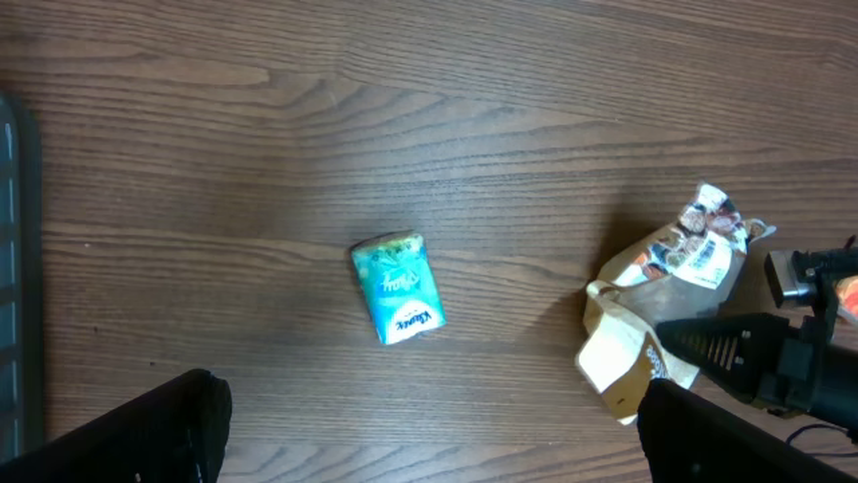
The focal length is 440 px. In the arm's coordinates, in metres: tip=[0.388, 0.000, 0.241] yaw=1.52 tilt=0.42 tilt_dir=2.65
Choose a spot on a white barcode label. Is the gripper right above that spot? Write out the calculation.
White barcode label: at (704, 270)
Where the gripper would land: (372, 268)
Error right in the picture ~ 0.244 m
Error up in the picture ~ -0.001 m
Picture right, in the arm's axes = (cos(yaw), sin(yaw)) = (cos(1.52), sin(1.52)) = (0.051, 0.999)
Picture up, in the arm's axes = (-sin(yaw), cos(yaw)) = (-0.999, 0.051)
Move = error right * picture right + error up * picture up = 0.244 * (0.051, 0.999) + (-0.001) * (-0.999, 0.051) = (0.013, 0.244) m
New position = tip + move = (0.388, 0.000) + (0.013, 0.244) = (0.401, 0.244) m
Length of the move = sqrt(0.013**2 + 0.244**2) = 0.244 m
Lined up (within 0.02 m)? 0.244 >= 0.02, so no
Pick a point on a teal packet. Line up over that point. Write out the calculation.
Teal packet: at (392, 263)
Where the gripper would land: (372, 268)
Error right in the picture ~ 0.014 m
Error up in the picture ~ 0.003 m
Picture right, in the arm's axes = (cos(yaw), sin(yaw)) = (cos(1.52), sin(1.52)) = (0.051, 0.999)
Picture up, in the arm's axes = (-sin(yaw), cos(yaw)) = (-0.999, 0.051)
Move = error right * picture right + error up * picture up = 0.014 * (0.051, 0.999) + 0.003 * (-0.999, 0.051) = (-0.002, 0.014) m
New position = tip + move = (0.388, 0.000) + (-0.002, 0.014) = (0.386, 0.014) m
Length of the move = sqrt((-0.002)**2 + 0.014**2) = 0.014 m
Lined up before moving (within 0.02 m)? 0.014 < 0.02, so yes
